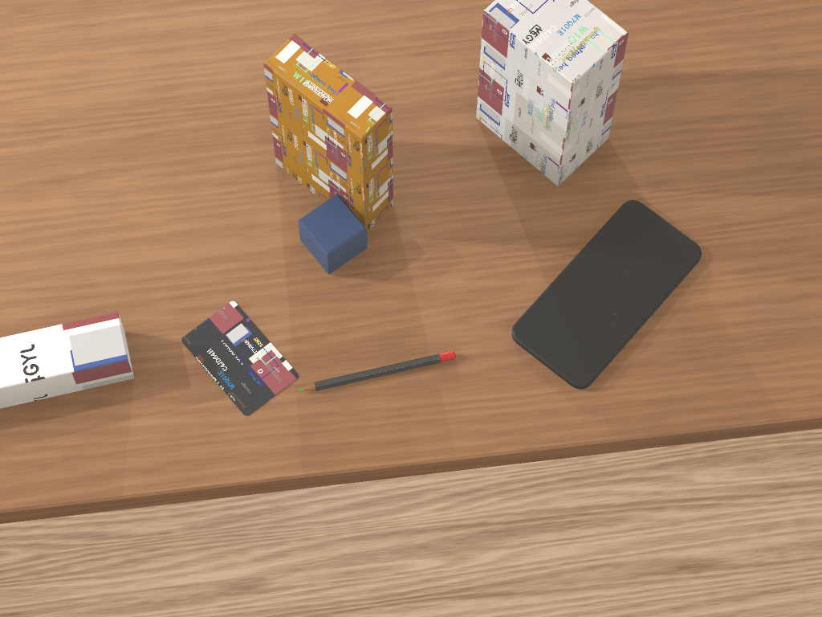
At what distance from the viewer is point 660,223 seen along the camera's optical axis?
1.65 m

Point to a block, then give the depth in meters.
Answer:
[332,234], 1.613 meters

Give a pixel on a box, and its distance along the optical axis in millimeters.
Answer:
(550, 79), 1543 millimeters

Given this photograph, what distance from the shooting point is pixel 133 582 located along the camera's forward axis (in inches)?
92.36

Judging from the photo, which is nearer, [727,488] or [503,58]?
[503,58]

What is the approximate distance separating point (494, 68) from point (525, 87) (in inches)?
1.36

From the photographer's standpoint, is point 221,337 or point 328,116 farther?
point 221,337

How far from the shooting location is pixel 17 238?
1654 mm

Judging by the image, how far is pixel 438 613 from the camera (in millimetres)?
2332

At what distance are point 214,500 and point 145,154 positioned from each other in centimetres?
78.5

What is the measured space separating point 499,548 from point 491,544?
0.01m

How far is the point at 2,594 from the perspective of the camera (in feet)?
7.68

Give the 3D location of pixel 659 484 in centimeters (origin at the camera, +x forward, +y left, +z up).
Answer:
(239.5, -29.3, -20.7)

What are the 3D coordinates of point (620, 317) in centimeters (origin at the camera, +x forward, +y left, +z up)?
(161.8, -16.7, -0.7)

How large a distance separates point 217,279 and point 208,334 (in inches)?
1.94

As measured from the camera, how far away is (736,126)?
1697 mm

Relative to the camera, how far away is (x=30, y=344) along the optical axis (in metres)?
1.57

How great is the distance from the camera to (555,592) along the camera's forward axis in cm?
234.2
